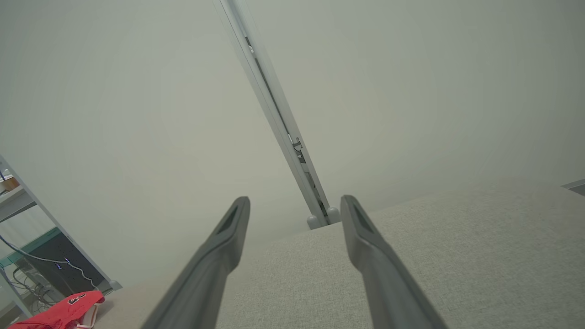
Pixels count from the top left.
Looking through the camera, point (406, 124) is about 62.1 centimetres away.
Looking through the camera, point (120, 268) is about 96.5 centimetres away.
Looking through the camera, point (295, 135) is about 67.4 centimetres away.
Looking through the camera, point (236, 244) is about 8.5 centimetres away.
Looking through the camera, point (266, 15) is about 54.9 centimetres away.
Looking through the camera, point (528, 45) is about 50.8 centimetres away.
